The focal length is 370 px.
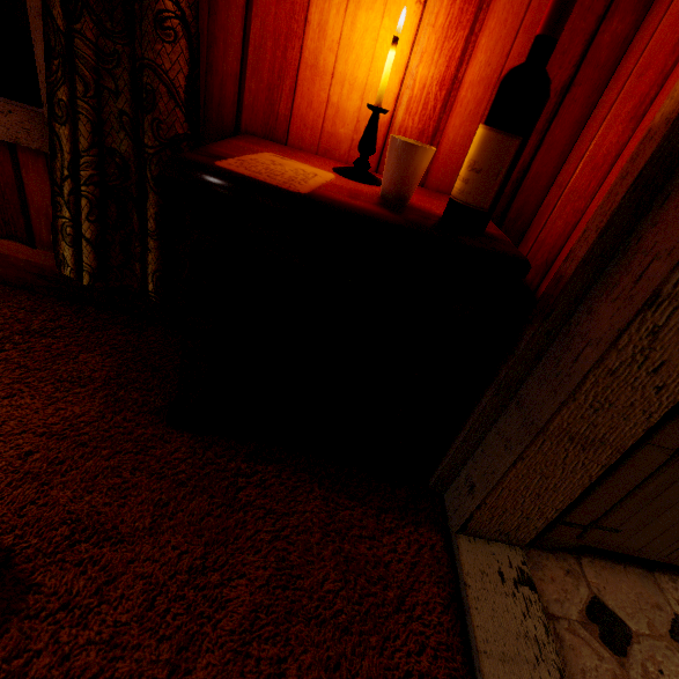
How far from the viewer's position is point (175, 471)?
1087mm

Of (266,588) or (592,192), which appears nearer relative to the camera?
(266,588)

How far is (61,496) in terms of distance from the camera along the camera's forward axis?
0.96 m

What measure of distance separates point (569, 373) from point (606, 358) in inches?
3.4

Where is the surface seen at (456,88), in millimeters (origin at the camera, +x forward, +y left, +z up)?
(1060, -340, 728)

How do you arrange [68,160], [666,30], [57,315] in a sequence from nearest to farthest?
[666,30] < [68,160] < [57,315]

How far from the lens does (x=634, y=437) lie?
2.79 feet

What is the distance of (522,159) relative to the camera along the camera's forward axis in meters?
1.15

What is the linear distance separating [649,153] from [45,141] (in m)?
1.62

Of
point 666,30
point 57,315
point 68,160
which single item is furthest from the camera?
point 57,315

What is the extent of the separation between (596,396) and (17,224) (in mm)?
1935

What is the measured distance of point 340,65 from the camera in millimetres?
1052

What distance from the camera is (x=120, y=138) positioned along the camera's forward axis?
1068 millimetres

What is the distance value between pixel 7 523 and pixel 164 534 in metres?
0.35

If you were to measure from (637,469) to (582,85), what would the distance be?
1063 mm

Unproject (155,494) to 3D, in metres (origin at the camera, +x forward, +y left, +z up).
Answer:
(1.02, 0.50, -0.42)

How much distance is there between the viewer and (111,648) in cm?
76

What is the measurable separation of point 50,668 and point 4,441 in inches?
23.6

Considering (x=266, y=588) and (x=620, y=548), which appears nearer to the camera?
(x=266, y=588)

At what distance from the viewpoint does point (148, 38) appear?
3.03 feet

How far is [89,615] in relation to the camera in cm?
79

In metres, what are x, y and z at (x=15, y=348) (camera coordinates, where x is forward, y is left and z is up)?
(1.30, 1.12, -0.03)

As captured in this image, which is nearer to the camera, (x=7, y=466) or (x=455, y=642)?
(x=455, y=642)
